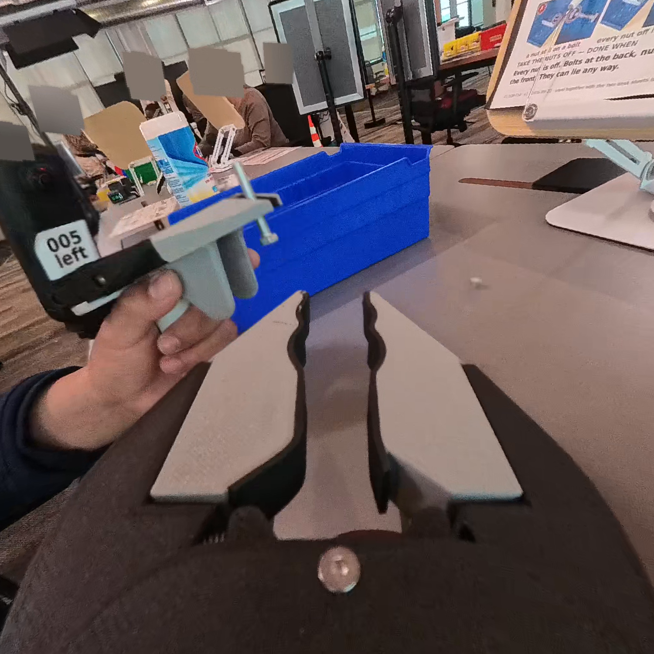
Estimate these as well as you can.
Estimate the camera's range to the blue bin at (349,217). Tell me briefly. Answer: The blue bin at (349,217) has a depth from the camera of 14.4 inches.
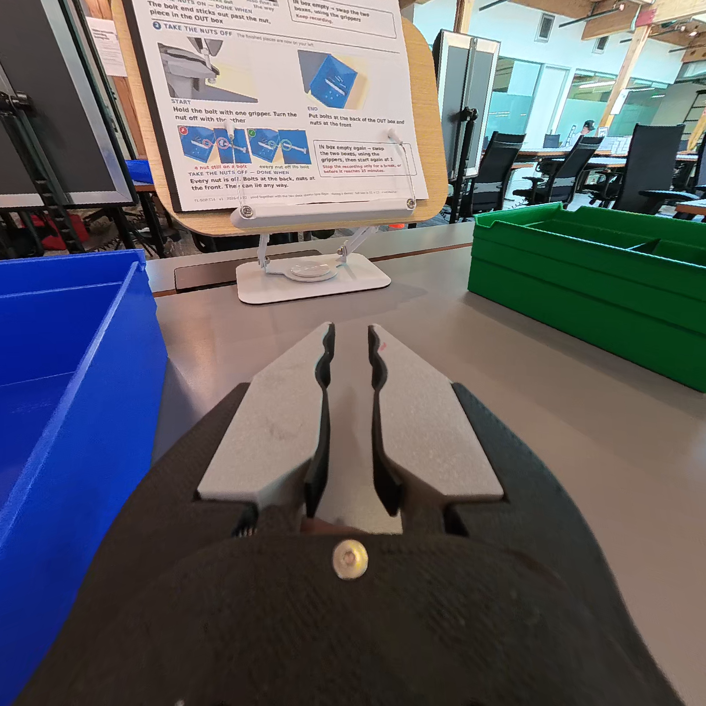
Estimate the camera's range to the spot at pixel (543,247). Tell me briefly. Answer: The spot at pixel (543,247) has a depth from the camera of 12.8 inches.
